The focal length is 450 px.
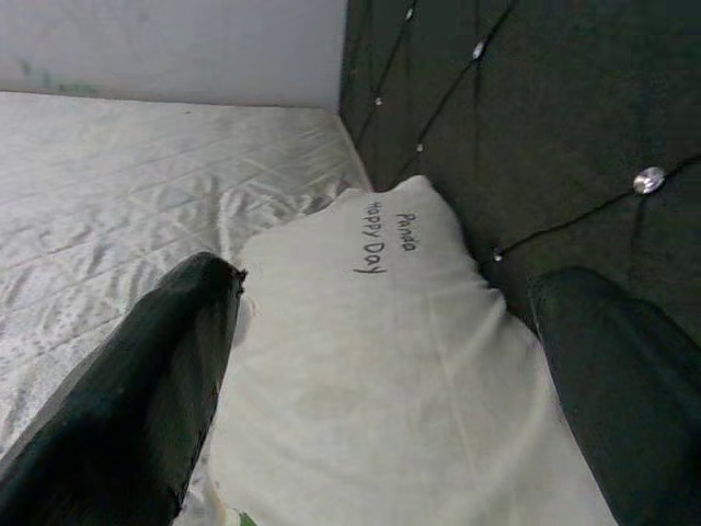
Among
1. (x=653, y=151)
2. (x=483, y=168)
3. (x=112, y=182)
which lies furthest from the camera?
(x=112, y=182)

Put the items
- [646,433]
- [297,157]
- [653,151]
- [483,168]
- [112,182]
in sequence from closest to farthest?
[646,433]
[653,151]
[483,168]
[112,182]
[297,157]

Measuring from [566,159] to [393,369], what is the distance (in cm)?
22.8

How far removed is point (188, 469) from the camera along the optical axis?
0.077m

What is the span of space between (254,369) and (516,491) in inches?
8.98

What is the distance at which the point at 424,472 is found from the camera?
28.5cm

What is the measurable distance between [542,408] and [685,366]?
0.286m

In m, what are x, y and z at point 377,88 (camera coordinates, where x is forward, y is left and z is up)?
(0.909, -0.054, 0.347)

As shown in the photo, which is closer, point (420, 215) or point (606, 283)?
point (606, 283)

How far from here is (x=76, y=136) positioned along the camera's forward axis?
3.316 ft

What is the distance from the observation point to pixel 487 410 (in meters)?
0.316

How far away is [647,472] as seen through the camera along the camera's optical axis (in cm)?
6.8

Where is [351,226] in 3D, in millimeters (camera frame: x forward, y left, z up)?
(519, 0, 38)

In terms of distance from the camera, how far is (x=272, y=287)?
1.548ft

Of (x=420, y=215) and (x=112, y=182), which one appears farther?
(x=112, y=182)

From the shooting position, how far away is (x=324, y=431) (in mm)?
322

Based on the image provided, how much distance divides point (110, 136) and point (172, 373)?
1.138 metres

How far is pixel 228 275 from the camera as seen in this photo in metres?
0.091

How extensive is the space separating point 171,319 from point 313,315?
1.130 feet

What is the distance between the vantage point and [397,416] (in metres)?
0.316

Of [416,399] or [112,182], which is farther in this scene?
[112,182]

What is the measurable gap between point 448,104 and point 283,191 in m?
0.417

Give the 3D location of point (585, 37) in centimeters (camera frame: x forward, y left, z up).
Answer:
(36.0, -18.9, 17.9)
